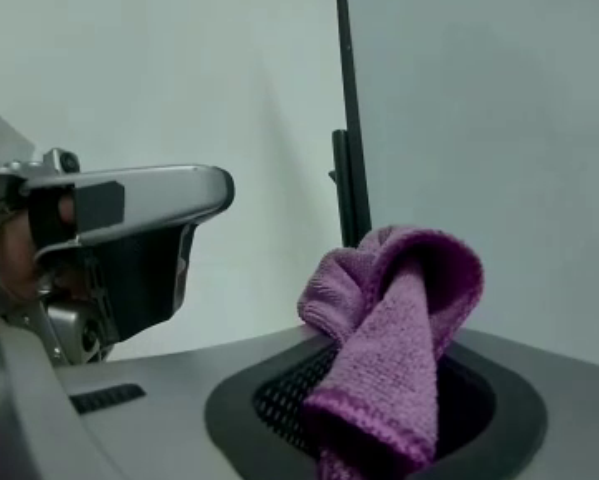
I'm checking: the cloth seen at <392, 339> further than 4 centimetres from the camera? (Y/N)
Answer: Y
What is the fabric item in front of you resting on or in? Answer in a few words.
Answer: A dark-rimmed mesh recess
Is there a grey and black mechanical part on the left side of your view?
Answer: Yes, there is a grey and black mechanical part on the left.
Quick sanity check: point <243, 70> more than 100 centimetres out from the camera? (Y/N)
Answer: N
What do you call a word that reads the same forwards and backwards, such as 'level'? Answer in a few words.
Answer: A palindrome
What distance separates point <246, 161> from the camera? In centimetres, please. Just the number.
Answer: 66
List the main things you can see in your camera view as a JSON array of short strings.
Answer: ["purple cloth", "dark-rimmed mesh recess", "grey and black mechanical part", "thin black upright strip", "grey surface", "pale wall"]
